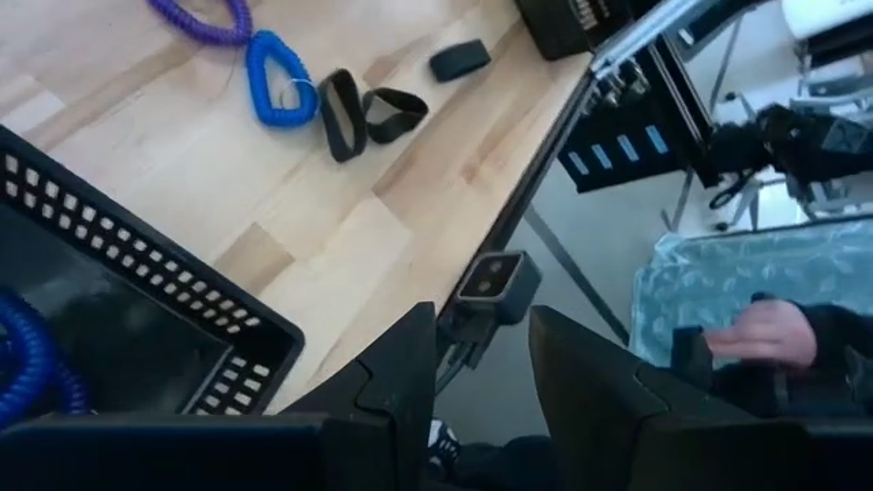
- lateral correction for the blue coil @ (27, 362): left
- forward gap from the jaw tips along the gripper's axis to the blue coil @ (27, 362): 4.6 cm
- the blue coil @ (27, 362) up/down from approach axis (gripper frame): down 4.3 cm
